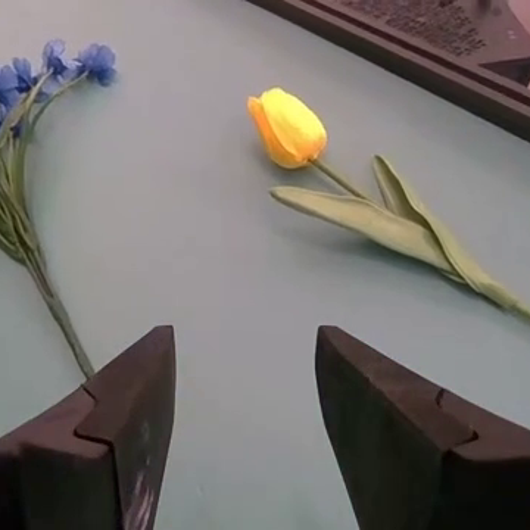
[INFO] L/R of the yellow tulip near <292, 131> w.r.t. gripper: right
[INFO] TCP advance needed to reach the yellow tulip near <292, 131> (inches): 6.9
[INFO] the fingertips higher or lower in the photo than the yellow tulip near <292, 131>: lower
